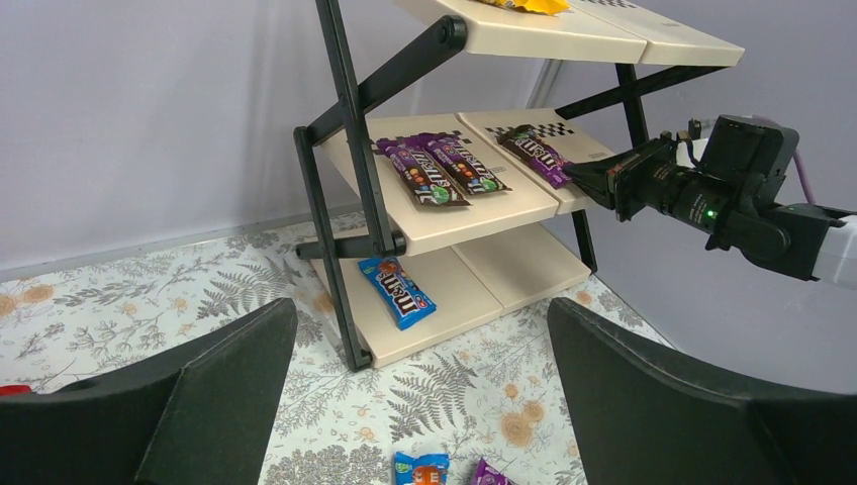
So how far away from us is the top tier at pixel [608, 30] in this picture? Answer in m. 0.416 metres
left or right of the gripper, the top tier at pixel [608, 30]? right
